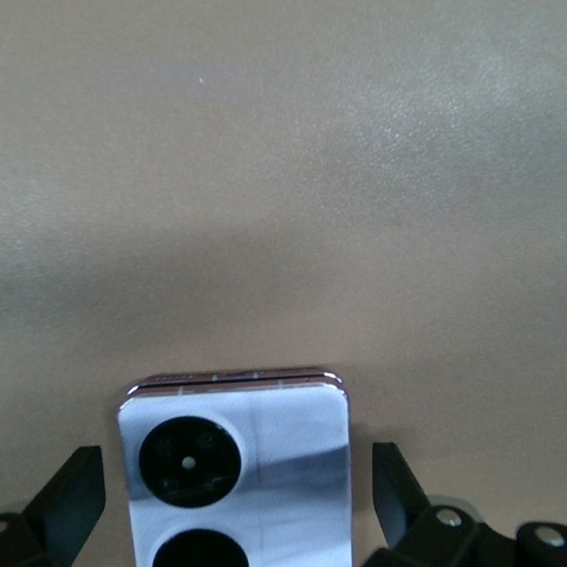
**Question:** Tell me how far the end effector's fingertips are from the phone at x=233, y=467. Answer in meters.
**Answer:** 0.023 metres

